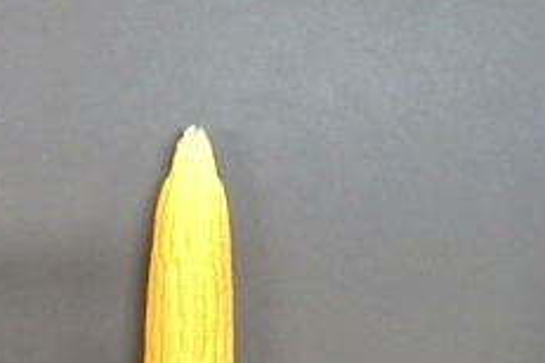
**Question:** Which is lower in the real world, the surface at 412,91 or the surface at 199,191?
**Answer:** surface at 412,91

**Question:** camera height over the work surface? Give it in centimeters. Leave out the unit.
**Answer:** 52.5

